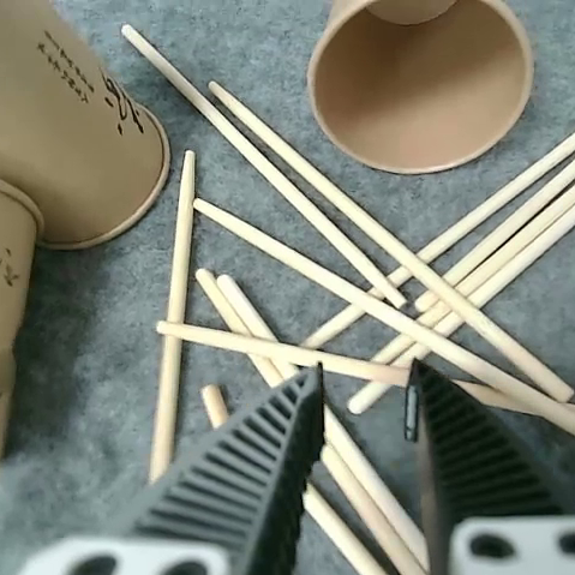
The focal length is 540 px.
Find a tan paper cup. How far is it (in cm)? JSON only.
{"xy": [81, 147], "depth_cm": 16.1}
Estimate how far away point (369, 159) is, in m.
0.184
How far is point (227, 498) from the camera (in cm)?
8.5
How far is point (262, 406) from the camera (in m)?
0.107
